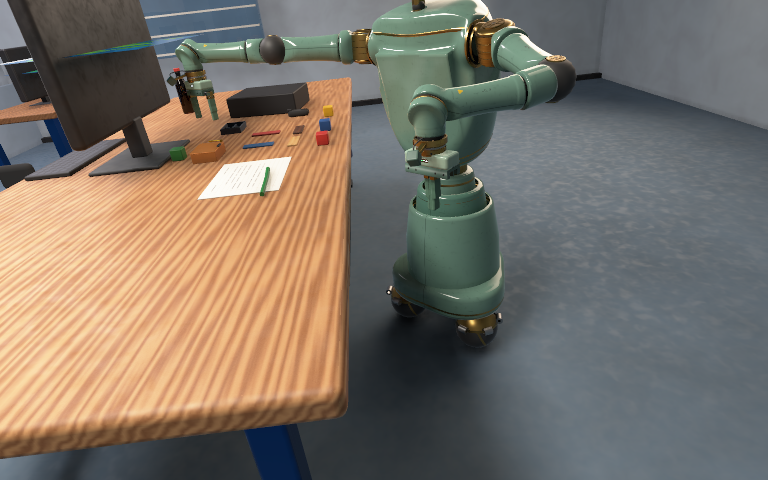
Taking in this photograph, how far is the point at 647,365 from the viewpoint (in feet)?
5.233

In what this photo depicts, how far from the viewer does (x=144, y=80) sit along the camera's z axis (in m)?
1.832

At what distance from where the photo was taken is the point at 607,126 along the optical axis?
161.13 inches

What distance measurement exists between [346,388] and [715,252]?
2.226 metres

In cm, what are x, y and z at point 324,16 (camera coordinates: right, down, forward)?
(-72.4, -271.9, 554.3)

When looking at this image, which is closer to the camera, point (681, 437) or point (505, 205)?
point (681, 437)

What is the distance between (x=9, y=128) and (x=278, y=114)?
5.064 m

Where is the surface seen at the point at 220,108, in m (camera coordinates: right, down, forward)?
(-0.936, -0.753, 2.608)

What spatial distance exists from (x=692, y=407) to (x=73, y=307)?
1705 millimetres

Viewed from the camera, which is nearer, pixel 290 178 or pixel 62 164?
pixel 290 178

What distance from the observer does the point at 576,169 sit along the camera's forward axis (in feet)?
10.713

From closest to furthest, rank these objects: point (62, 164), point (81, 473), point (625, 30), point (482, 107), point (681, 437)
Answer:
1. point (482, 107)
2. point (681, 437)
3. point (81, 473)
4. point (62, 164)
5. point (625, 30)

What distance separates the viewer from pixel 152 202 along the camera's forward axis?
135.3 centimetres

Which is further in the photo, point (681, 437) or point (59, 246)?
point (681, 437)

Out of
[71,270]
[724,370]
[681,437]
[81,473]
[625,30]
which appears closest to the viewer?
[71,270]

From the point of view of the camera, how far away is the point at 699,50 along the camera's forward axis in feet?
13.805

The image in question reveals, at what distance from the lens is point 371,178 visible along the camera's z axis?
139.02 inches

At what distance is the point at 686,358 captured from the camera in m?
1.605

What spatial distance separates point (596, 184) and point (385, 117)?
9.363ft

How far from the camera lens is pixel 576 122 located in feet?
14.115

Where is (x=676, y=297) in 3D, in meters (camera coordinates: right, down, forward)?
(1.222, 0.240, 1.903)

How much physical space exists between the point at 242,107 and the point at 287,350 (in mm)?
1871

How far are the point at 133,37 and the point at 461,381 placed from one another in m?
1.812
